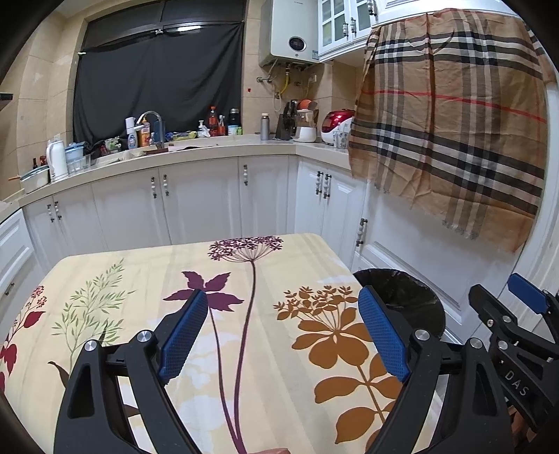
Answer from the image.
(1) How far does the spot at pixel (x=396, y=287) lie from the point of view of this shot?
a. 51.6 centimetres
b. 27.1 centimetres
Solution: a.
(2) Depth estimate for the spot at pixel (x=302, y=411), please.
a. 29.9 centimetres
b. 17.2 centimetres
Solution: b.
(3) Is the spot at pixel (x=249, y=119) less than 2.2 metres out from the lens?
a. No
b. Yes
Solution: b.
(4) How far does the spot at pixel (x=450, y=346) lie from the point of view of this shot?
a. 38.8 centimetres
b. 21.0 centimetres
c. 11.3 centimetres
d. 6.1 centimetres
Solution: d.
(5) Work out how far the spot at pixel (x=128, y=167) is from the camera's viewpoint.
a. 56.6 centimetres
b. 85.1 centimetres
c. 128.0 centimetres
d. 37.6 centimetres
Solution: b.
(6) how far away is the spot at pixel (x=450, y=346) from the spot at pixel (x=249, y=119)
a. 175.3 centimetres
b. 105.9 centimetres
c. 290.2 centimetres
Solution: a.
